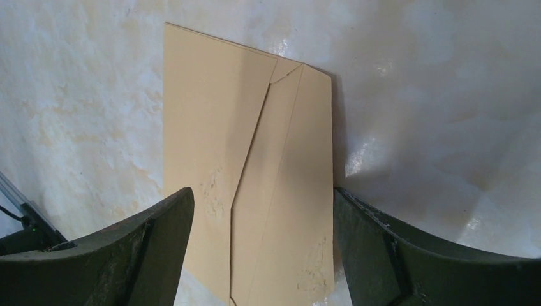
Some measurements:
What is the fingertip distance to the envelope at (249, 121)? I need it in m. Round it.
0.05 meters
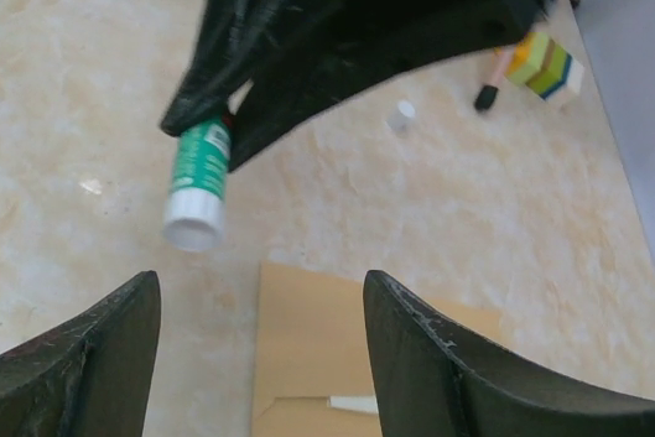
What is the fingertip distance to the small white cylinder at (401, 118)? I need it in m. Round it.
0.38 meters
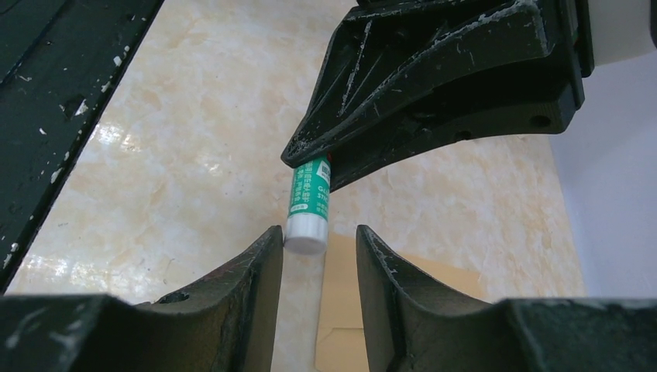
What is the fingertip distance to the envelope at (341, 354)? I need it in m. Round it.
0.21 meters
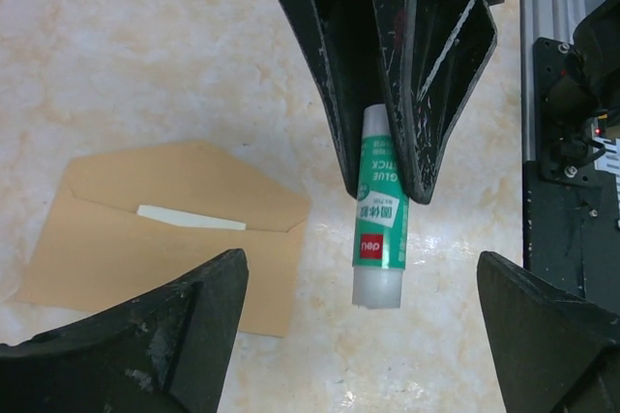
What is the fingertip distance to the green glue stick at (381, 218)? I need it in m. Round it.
0.02 meters
